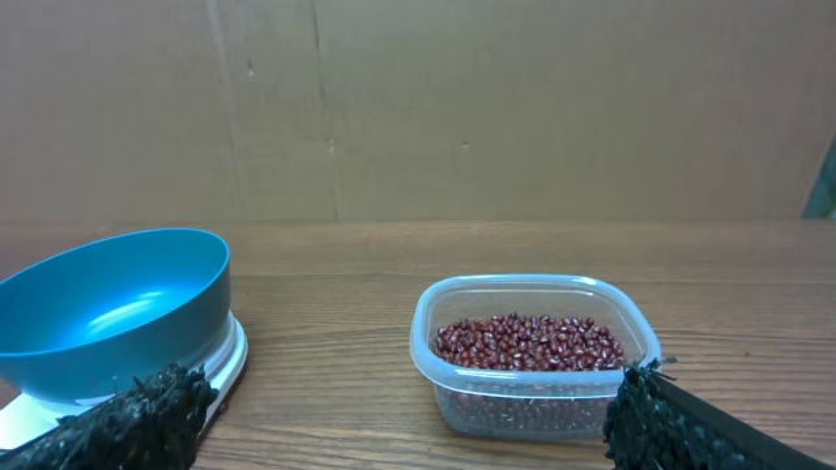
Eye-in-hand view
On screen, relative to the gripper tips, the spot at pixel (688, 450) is lower.
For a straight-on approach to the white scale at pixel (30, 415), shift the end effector 10.9 inches left and 6.9 inches down.
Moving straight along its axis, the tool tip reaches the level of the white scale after 5.8 inches.
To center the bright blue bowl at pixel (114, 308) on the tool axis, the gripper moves 10.5 inches left and 5.7 inches down.
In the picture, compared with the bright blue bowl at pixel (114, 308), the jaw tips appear lower.
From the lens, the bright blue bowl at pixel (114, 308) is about 14.7 inches away.
